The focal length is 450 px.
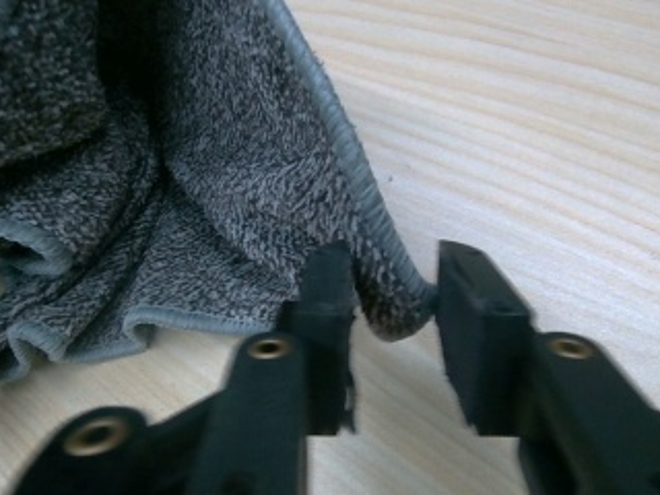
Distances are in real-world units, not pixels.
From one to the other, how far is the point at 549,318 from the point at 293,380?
0.312ft

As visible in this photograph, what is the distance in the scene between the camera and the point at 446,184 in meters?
0.156

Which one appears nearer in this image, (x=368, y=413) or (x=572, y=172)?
(x=368, y=413)

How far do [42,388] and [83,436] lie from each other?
0.111 metres

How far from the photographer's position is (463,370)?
8.2 cm

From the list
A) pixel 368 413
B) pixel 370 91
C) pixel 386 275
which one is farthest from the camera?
pixel 370 91

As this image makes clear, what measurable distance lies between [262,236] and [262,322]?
0.029 meters

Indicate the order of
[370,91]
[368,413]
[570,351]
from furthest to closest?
[370,91], [368,413], [570,351]

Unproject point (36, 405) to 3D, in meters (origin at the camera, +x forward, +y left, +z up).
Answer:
(0.148, 0.094, -0.051)

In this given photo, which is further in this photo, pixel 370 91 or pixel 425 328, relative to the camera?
pixel 370 91

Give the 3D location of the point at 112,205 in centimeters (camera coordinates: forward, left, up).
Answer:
(14.6, 6.9, 1.3)

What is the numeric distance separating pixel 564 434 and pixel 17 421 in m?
0.161

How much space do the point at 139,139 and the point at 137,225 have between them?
3.3cm

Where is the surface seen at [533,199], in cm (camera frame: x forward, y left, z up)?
(14.7, -6.9, 1.6)

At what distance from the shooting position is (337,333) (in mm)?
74

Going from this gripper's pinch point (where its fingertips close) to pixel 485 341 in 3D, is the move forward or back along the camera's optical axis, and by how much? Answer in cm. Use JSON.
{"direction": "back", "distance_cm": 3.8}

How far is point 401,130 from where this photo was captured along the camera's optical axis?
6.70 inches

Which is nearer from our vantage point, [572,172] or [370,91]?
[572,172]

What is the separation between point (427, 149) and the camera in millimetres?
164

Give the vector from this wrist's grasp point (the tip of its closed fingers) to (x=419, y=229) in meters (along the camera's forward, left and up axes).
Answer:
(0.038, -0.015, 0.014)

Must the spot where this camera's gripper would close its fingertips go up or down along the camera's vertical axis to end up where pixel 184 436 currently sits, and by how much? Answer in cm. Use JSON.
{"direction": "down", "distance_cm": 1.7}

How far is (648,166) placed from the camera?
14.5 cm

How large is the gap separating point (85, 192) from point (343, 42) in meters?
0.125

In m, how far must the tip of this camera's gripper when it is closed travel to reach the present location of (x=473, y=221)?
0.051

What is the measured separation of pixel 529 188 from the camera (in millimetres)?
149

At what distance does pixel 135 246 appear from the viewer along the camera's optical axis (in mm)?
162

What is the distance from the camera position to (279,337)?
0.073 m
